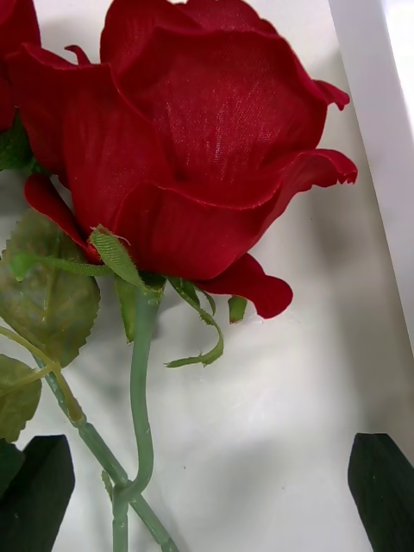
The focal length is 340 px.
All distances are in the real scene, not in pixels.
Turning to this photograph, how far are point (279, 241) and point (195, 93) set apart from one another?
0.08 metres

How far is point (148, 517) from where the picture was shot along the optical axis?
138mm

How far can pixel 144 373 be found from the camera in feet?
0.44

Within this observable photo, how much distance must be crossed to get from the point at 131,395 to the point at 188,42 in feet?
0.39

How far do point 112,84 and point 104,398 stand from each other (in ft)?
0.37

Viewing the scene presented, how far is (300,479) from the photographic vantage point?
144 millimetres

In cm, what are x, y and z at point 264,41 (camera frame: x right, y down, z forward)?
(1.1, -4.3, 6.1)

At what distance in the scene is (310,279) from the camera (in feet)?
0.46

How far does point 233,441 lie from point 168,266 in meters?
0.09

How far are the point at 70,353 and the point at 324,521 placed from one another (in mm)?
131

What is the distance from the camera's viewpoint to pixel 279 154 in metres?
0.07

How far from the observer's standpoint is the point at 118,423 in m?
0.14

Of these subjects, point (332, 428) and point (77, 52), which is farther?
point (332, 428)

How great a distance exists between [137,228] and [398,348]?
0.418ft

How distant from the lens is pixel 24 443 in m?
0.13

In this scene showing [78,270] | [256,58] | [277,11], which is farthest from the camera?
[277,11]

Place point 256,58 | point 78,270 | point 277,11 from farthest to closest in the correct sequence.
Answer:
point 277,11 > point 78,270 > point 256,58

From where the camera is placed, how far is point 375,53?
10.1 cm

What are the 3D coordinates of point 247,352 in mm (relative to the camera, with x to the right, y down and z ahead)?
(18, 31, 138)

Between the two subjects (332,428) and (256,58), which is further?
(332,428)

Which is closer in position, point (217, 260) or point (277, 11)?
point (217, 260)

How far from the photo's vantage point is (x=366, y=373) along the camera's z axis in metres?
0.14

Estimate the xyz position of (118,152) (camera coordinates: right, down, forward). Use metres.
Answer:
(-0.017, -0.026, 0.070)
